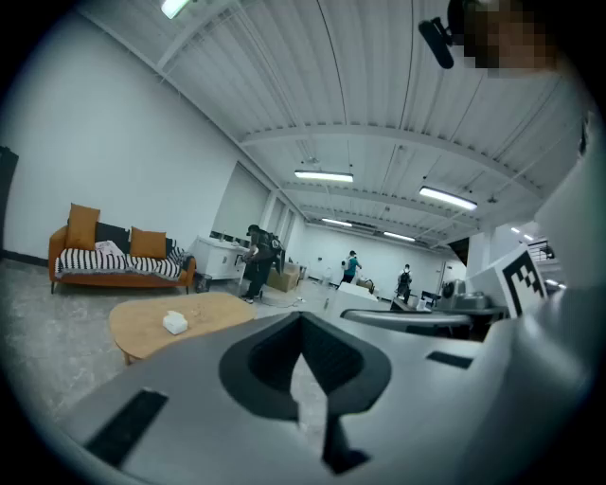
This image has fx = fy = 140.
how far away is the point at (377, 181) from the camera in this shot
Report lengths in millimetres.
Roughly 2730 millimetres from the viewpoint.
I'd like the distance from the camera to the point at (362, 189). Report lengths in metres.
Around 3.269 metres.
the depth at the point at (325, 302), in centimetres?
About 315.8 centimetres from the camera.
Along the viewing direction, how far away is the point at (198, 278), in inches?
It's roughly 76.5 inches from the lens.
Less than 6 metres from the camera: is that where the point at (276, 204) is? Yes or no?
Yes
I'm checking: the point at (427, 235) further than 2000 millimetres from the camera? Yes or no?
Yes
